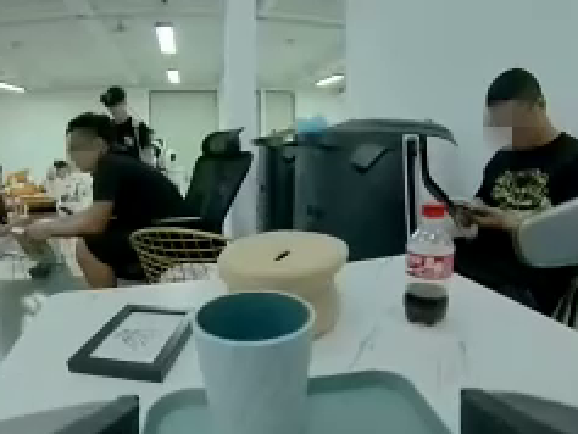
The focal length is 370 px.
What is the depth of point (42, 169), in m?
4.991
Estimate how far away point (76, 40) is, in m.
3.981
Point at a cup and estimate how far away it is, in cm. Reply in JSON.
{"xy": [254, 376], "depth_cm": 20.5}
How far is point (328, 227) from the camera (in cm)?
142.1
